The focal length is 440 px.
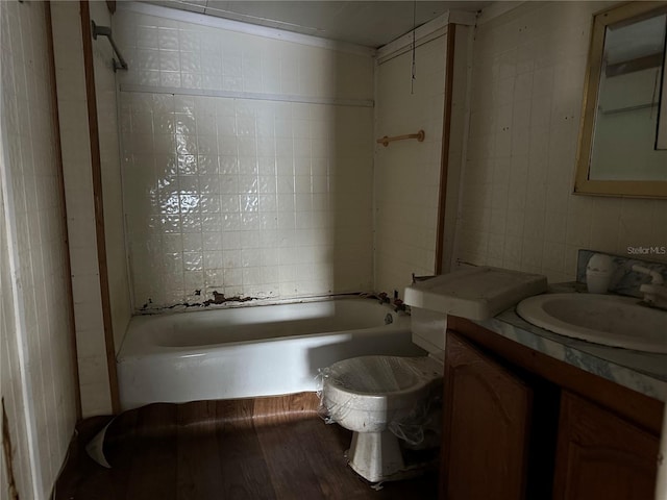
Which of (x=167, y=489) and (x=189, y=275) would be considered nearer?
(x=167, y=489)

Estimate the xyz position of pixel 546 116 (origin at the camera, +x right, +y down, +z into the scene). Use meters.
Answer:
(0.87, -0.55, 1.81)

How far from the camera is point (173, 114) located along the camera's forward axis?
2625 mm

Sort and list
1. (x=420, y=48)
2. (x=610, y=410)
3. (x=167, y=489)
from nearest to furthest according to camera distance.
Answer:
(x=610, y=410) < (x=167, y=489) < (x=420, y=48)

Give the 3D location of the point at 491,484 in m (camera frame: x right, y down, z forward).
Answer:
(0.43, 0.64, 1.21)

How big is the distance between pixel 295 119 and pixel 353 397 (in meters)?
1.89

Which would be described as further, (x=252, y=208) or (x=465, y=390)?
(x=252, y=208)

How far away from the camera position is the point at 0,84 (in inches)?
46.9

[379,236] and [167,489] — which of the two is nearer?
[167,489]

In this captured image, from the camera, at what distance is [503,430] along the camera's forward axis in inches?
45.1

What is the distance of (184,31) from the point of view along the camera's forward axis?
2.58 meters

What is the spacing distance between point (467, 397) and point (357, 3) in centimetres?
194

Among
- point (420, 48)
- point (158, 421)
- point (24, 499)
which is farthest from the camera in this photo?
point (420, 48)

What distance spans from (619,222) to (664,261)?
206 millimetres

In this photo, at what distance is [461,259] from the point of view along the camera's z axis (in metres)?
2.40

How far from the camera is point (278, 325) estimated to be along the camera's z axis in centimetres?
289

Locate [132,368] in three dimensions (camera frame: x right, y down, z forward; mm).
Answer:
(-931, 549, 2061)

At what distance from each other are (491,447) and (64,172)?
1.86 metres

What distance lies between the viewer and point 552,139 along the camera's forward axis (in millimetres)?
1788

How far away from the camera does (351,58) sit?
2.96 meters

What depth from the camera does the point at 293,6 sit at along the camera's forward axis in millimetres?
2338

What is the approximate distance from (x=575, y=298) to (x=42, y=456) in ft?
5.86

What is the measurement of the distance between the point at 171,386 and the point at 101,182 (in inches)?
39.2
